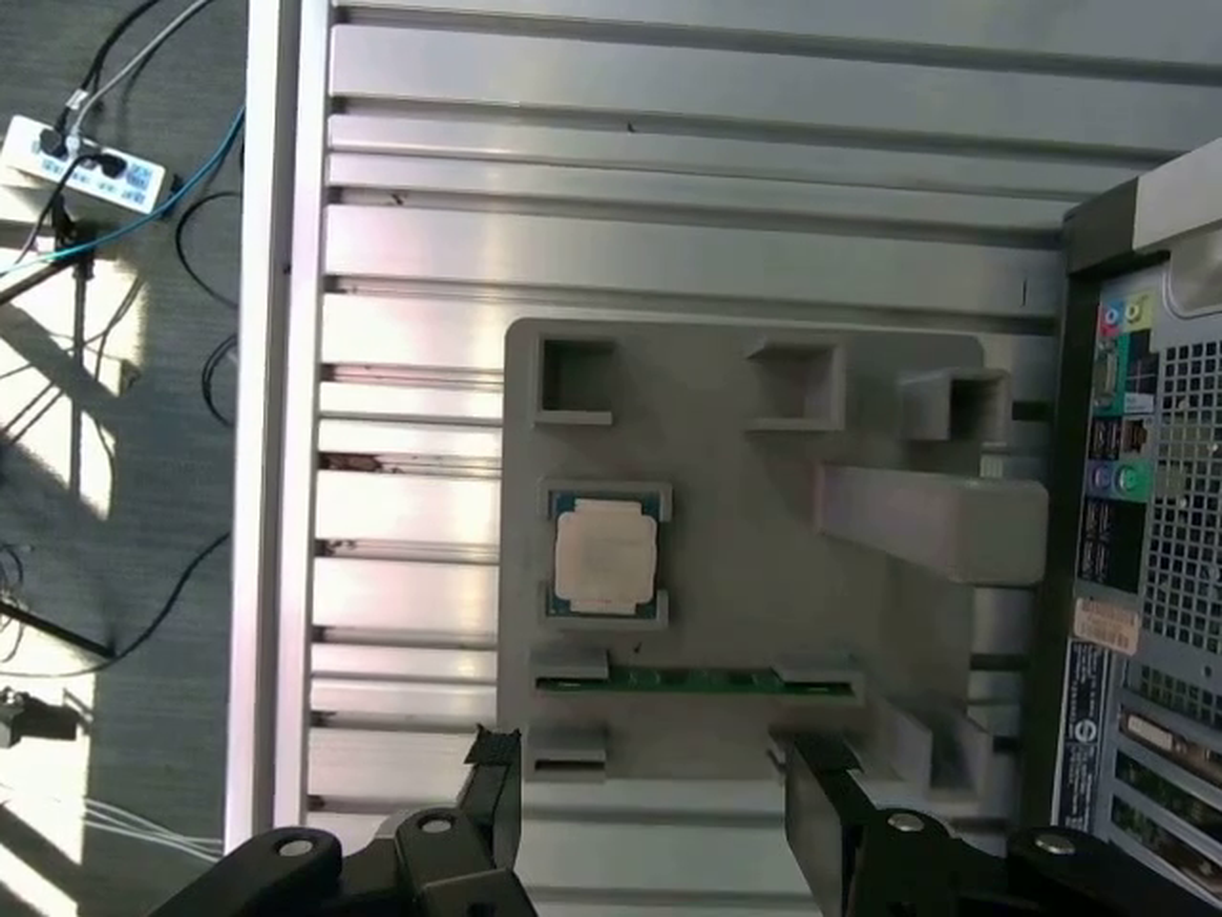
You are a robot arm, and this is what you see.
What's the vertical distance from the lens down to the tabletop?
roughly 346 mm

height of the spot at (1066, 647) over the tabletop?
roughly 18 mm

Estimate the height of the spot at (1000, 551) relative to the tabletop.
roughly 146 mm

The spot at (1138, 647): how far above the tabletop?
roughly 59 mm

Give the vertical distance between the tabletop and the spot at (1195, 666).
roughly 86 mm

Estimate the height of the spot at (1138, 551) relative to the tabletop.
roughly 54 mm

